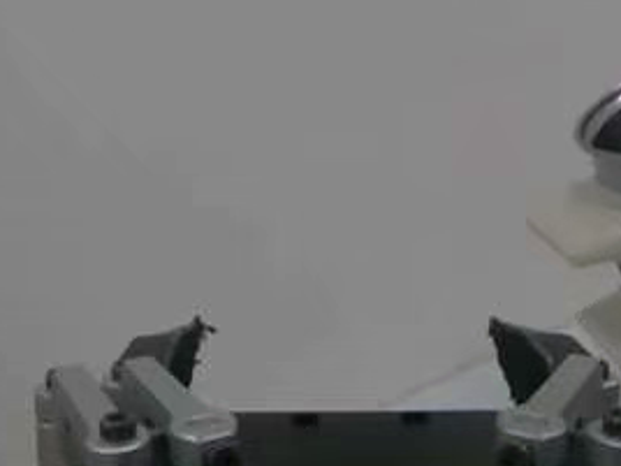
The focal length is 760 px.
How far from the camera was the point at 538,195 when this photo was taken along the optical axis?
685 millimetres

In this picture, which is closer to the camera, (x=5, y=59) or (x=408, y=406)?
(x=5, y=59)

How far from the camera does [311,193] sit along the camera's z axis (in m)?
0.667

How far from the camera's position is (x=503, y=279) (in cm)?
70.5

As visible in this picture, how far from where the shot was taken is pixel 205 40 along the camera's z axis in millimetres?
624

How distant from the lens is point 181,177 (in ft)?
2.143

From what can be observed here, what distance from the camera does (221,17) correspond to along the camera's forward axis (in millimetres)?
620

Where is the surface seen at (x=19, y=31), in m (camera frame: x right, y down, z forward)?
(-0.239, -0.165, 0.610)

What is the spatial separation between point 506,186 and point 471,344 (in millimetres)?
151

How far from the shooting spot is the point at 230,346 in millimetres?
698

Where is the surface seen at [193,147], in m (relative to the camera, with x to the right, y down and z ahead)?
(-0.100, -0.074, 0.647)

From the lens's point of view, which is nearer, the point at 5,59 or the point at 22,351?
the point at 5,59

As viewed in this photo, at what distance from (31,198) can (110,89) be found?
0.378 ft

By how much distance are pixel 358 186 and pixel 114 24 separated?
0.247 m

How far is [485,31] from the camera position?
64.2cm

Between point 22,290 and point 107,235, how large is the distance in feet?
0.295

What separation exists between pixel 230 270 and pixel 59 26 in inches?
9.90

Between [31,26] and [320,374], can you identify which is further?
[320,374]

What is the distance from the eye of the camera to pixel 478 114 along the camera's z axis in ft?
2.167

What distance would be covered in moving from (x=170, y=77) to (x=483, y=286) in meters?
0.336

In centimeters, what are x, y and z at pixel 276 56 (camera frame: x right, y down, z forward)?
(-2.8, -14.9, 63.3)
